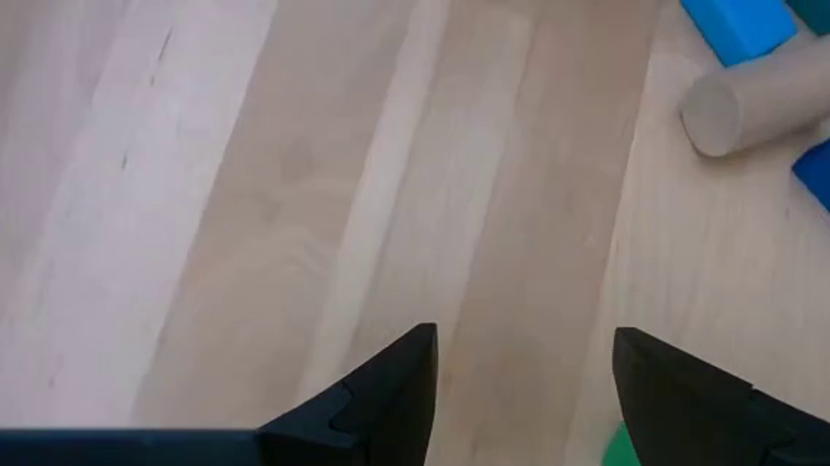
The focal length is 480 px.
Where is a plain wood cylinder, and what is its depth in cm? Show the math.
Location: (762, 100)
Edges: (758, 60), (783, 134)
Size in pixels = √((783 − 758)² + (134 − 60)²) = 78 px
Actual size ≈ 2.7 cm
Depth = focal length × actual size / size in pixels = 480 × 2.7 / 78 = 16.6 cm
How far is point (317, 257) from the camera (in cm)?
16.2
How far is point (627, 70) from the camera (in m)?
0.18
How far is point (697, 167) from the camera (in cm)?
18.3
